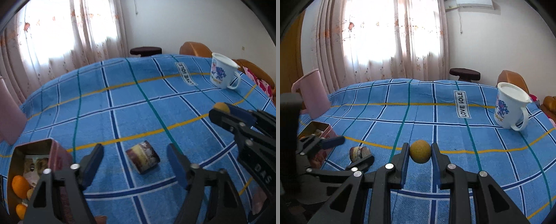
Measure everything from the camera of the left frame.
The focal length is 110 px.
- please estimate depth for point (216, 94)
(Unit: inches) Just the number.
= 8.6
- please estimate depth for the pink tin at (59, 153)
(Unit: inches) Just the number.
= 4.2
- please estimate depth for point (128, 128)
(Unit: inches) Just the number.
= 6.7
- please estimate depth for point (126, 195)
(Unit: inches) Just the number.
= 3.9
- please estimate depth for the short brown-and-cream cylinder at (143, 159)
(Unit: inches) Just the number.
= 4.1
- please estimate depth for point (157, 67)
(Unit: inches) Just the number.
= 10.6
